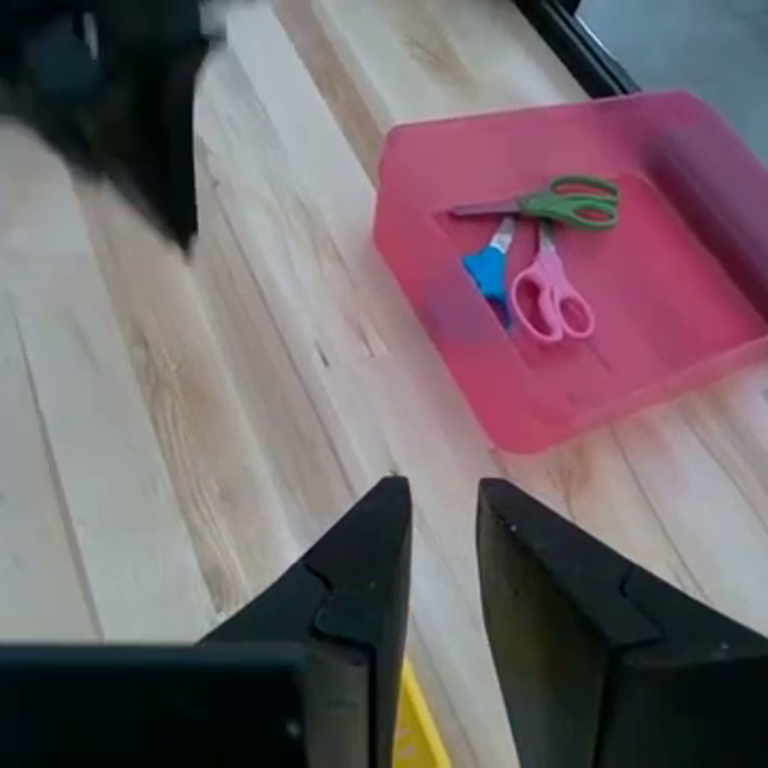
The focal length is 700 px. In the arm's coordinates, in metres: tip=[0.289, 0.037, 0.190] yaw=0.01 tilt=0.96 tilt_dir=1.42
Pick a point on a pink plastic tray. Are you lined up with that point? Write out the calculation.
Pink plastic tray: pixel (766, 254)
Spot straight below the gripper: (288, 708)
Gap right in the image ≈ 0.294 m
Gap up in the image ≈ 0.283 m
Image right, in the arm's axes = (cos(yaw), sin(yaw)) = (cos(0.01), sin(0.01)) = (1.000, 0.010)
Image up, in the arm's axes = (-sin(yaw), cos(yaw)) = (-0.010, 1.000)
Move = gap right · image right + gap up · image up = 0.294 · (1.000, 0.010) + 0.283 · (-0.010, 1.000) = (0.291, 0.286) m
Target = tip + move = (0.289, 0.037) + (0.291, 0.286) = (0.580, 0.323) m
Distance to move = √(0.291² + 0.286²) = 0.408 m
Lined up (within 0.02 m)? 0.408 ≥ 0.02, so no
